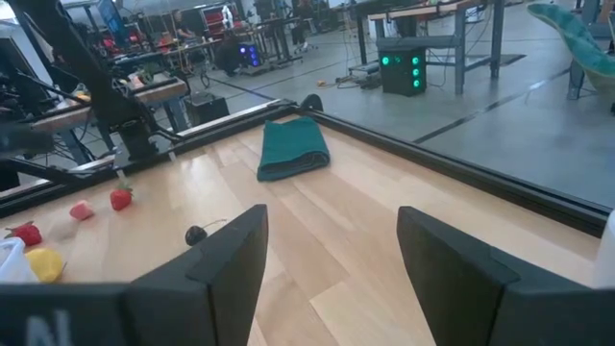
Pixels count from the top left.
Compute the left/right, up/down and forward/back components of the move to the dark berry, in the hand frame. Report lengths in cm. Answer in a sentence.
Expressed in the hand's own frame, the displacement to the dark berry is 14.8 cm to the left, 15.2 cm down and 23.5 cm forward.
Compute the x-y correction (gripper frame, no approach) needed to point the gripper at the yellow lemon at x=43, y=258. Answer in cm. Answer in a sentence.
In the gripper's frame, pointing the fingers straight at the yellow lemon at x=43, y=258 calls for a shift of 32.8 cm to the left and 17.4 cm down.
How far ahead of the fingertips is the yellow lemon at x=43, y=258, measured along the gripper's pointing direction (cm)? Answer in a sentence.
Depth-wise, along the approach, the yellow lemon at x=43, y=258 lies in front of the fingers by 21.5 cm.
